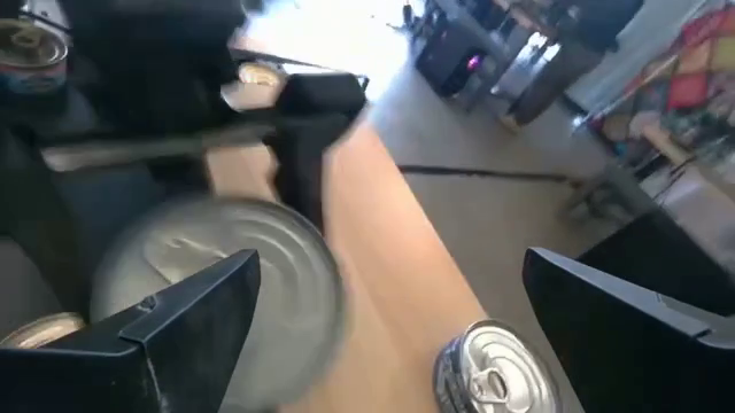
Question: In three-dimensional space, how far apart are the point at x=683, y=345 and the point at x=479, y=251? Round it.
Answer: Somewhere around 2.2 m.

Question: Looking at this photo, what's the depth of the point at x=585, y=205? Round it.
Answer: The depth is 3.1 m.

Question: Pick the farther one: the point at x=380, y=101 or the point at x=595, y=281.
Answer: Looks like the point at x=380, y=101.

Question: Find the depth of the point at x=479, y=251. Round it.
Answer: Around 2.1 m.

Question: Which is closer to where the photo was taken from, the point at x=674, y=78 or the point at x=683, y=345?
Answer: The point at x=683, y=345, by the look of it.

